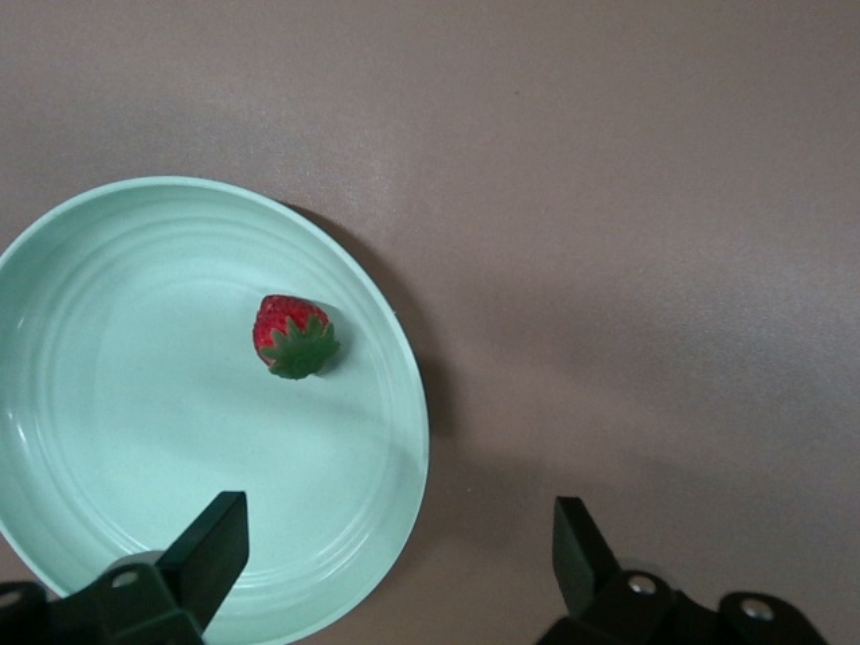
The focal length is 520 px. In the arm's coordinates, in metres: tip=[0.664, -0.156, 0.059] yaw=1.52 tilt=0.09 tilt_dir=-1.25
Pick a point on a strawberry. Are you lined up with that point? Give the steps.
Strawberry: pixel (293, 332)
Where the gripper would land: (416, 477)
Offset right in the image ~ -0.044 m
Offset up in the image ~ 0.057 m
Image right, in the arm's axes = (cos(yaw), sin(yaw)) = (cos(1.52), sin(1.52)) = (0.051, 0.999)
Image up, in the arm's axes = (-sin(yaw), cos(yaw)) = (-0.999, 0.051)
Move = offset right * image right + offset up * image up = -0.044 * (0.051, 0.999) + 0.057 * (-0.999, 0.051) = (-0.059, -0.041) m
New position = tip + move = (0.664, -0.156) + (-0.059, -0.041) = (0.605, -0.197) m
Length of the move = sqrt((-0.059)**2 + (-0.041)**2) = 0.072 m
Lined up (within 0.02 m)? 0.072 >= 0.02, so no
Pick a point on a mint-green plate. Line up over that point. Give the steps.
Mint-green plate: pixel (141, 406)
Where the gripper would land: (416, 477)
Offset right in the image ~ -0.127 m
Offset up in the image ~ 0.021 m
Image right, in the arm's axes = (cos(yaw), sin(yaw)) = (cos(1.52), sin(1.52)) = (0.051, 0.999)
Image up, in the arm's axes = (-sin(yaw), cos(yaw)) = (-0.999, 0.051)
Move = offset right * image right + offset up * image up = -0.127 * (0.051, 0.999) + 0.021 * (-0.999, 0.051) = (-0.027, -0.126) m
New position = tip + move = (0.664, -0.156) + (-0.027, -0.126) = (0.637, -0.282) m
Length of the move = sqrt((-0.027)**2 + (-0.126)**2) = 0.129 m
Already lined up (within 0.02 m)? 0.129 >= 0.02, so no
